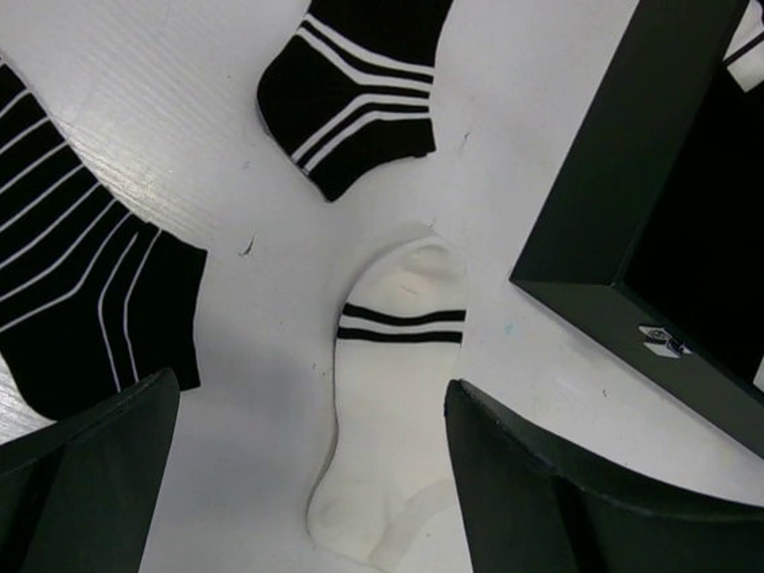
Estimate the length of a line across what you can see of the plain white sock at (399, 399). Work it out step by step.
True span ≈ 19.3 cm
Edges: (372, 566), (426, 238)
Apparent span = √((426 − 372)² + (566 − 238)²) = 332 px
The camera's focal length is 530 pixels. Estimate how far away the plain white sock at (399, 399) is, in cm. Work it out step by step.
Depth = focal length × true span ÷ apparent span = 530 × 19.3 ÷ 332 = 30.8 cm
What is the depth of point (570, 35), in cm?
32.7
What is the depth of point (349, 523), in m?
0.301
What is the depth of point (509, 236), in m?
0.327
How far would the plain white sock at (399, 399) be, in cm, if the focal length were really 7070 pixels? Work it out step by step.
Depth = focal length × true span ÷ apparent span = 7070 × 19.3 ÷ 332 = 411.0 cm
